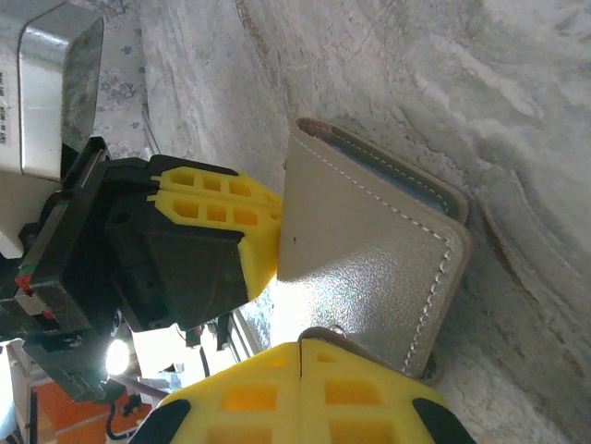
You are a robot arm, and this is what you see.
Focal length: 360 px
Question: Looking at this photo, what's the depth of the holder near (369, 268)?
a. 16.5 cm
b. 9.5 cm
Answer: b.

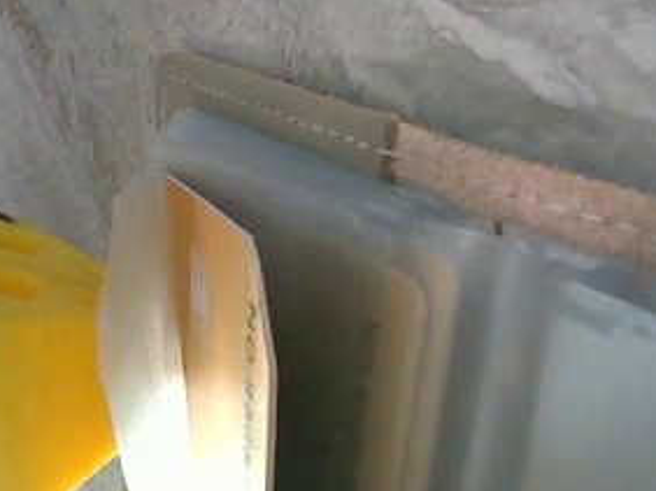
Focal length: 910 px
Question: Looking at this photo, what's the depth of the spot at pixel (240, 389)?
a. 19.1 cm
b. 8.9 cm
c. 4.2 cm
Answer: b.

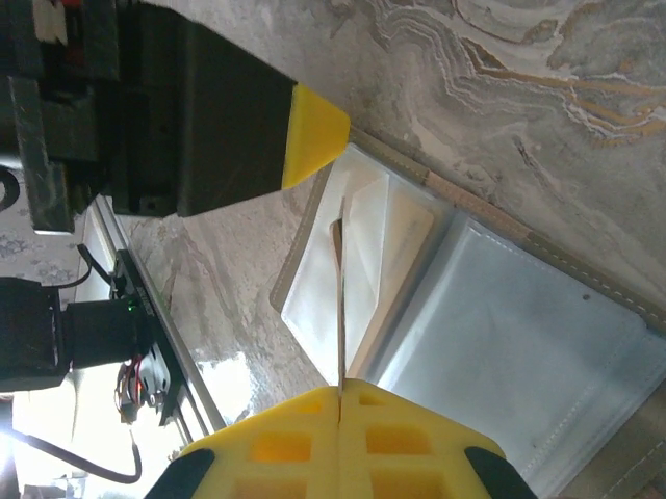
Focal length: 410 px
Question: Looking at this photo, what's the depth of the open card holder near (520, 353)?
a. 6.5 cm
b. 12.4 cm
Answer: b.

